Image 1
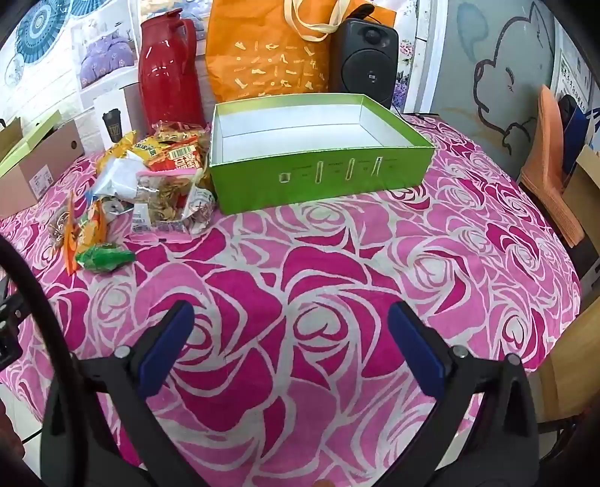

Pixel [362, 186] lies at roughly 27.0cm from the camera.
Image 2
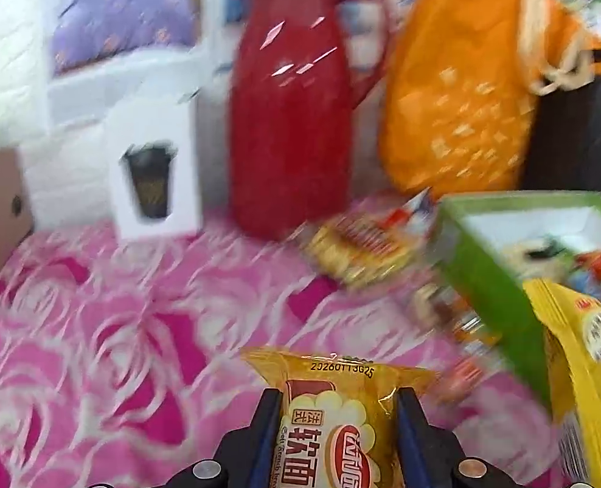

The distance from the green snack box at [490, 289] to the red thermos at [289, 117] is 23.4cm.
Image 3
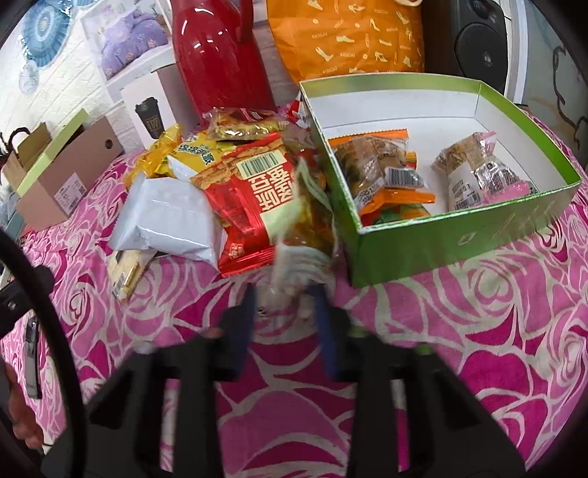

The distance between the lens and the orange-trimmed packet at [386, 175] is 11.0cm.
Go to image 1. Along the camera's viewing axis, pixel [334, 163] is 23.2cm out.
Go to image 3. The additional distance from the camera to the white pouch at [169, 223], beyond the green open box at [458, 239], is 5.1cm.
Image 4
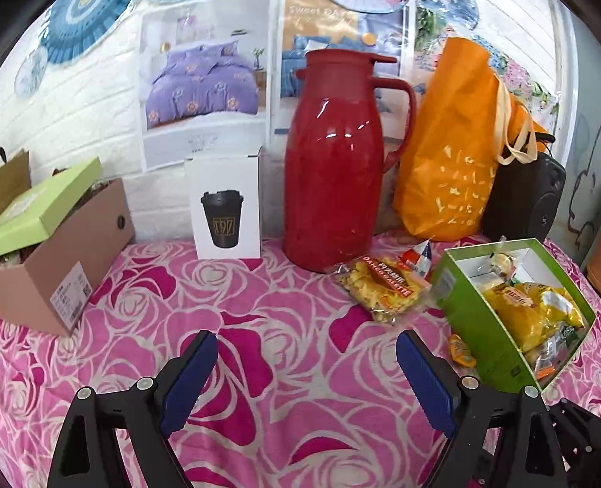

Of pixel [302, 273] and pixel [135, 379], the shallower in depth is pixel [135, 379].
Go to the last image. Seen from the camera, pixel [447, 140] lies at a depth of 27.7cm.
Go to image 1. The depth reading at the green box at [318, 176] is 24.2cm.
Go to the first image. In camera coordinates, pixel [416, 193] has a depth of 28.2cm.
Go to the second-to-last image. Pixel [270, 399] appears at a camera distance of 10.3cm.
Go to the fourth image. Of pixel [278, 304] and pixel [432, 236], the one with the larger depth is pixel [432, 236].
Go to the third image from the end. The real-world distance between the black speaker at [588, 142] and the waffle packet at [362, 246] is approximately 33.2cm.
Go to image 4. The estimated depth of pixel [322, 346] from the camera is 22.7cm.
